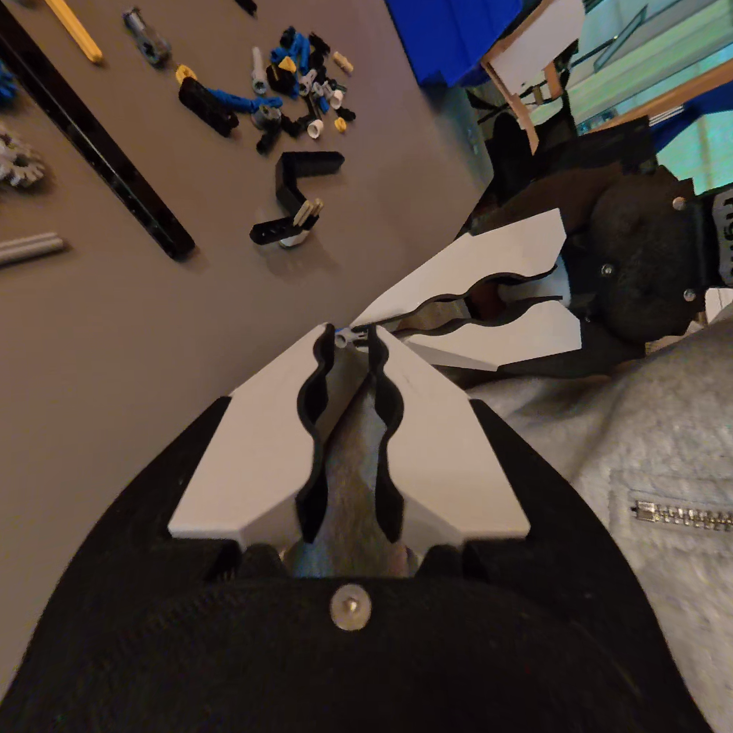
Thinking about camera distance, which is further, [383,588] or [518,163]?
[518,163]

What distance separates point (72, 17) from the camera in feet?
0.361

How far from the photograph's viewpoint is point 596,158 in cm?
199.5

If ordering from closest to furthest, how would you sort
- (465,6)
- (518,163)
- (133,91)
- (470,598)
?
1. (470,598)
2. (133,91)
3. (465,6)
4. (518,163)

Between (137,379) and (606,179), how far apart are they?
201mm

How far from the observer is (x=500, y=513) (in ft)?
0.222

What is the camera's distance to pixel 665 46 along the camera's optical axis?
460.2 centimetres

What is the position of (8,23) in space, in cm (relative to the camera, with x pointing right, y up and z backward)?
(-9.8, 9.3, -9.4)

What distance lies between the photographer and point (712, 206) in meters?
0.154

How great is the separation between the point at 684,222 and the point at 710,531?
0.425ft

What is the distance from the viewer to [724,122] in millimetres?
4168

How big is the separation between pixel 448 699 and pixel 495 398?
202 millimetres

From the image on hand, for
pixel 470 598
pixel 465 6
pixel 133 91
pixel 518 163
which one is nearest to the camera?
pixel 470 598

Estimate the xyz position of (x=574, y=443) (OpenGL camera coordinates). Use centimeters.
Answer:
(11.7, -4.4, -20.3)

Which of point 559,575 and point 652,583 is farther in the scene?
point 652,583

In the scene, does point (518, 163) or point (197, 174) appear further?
point (518, 163)

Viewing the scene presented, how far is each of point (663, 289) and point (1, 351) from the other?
0.780 feet

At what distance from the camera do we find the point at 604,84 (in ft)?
16.370

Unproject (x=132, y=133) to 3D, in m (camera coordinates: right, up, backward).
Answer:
(-0.083, 0.082, -0.123)

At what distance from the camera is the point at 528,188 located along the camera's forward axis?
0.152m

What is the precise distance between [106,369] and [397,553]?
5.16 inches

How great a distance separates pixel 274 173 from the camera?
0.176 m

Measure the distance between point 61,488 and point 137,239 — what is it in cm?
8.0
